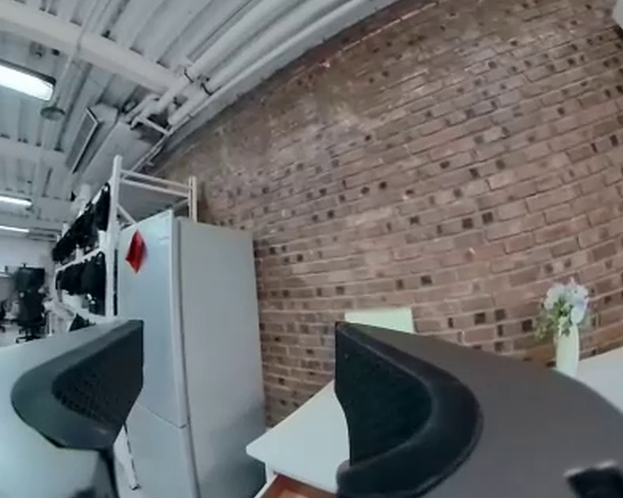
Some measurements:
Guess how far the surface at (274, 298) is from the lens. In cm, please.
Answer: 129.3 cm
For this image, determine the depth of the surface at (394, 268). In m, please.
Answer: 1.034 m
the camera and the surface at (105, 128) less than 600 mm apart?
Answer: no
